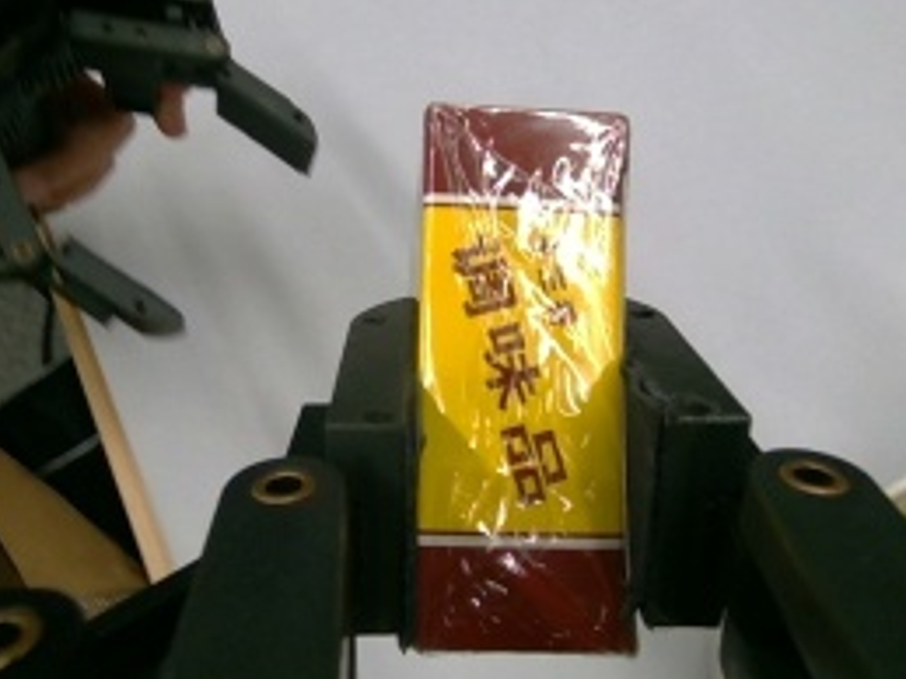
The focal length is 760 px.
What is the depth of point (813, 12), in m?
0.416
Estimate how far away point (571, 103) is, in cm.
40.6
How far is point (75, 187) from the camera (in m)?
0.291
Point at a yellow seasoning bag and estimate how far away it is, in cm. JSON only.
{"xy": [522, 509], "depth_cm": 8.6}
